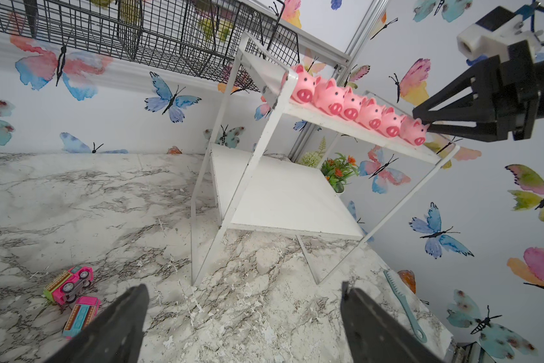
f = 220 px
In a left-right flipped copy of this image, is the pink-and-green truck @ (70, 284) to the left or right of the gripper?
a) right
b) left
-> a) right
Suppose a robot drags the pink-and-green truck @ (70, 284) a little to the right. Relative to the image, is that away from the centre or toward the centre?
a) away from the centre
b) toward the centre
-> b) toward the centre
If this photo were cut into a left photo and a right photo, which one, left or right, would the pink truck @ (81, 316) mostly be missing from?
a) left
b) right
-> b) right
